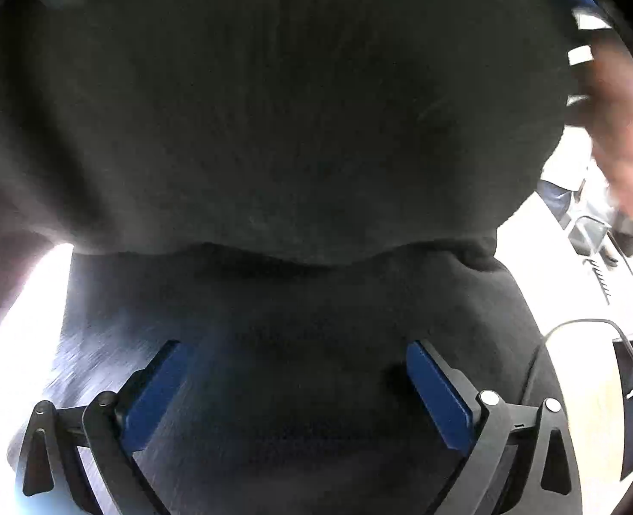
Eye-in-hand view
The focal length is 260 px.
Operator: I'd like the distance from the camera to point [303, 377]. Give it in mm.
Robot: ~111 millimetres
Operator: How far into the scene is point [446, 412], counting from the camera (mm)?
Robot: ~71 millimetres
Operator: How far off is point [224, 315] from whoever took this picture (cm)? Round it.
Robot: ~13 centimetres
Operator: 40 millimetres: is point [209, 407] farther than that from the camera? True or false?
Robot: True
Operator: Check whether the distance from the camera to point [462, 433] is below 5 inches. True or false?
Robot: True
